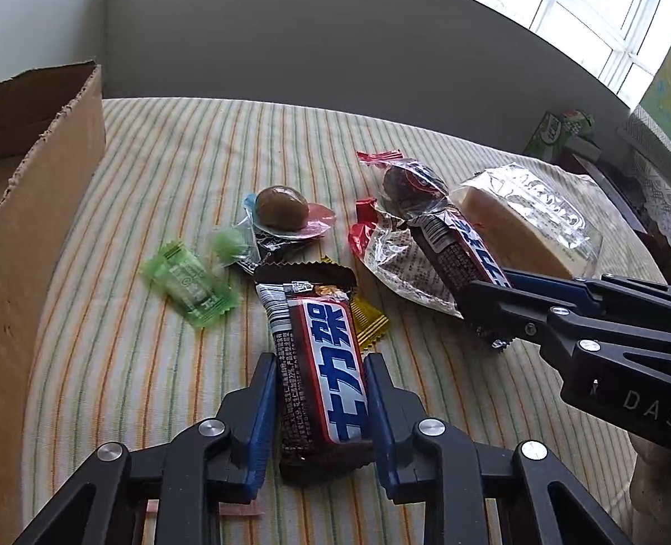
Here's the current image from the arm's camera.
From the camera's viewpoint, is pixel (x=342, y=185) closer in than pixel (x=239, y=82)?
yes

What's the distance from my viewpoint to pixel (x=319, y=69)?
62.1 centimeters

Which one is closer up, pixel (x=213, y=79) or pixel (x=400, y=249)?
pixel (x=400, y=249)

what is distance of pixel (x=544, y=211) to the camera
21.0 centimeters

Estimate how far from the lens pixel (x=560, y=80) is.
68.1 centimeters

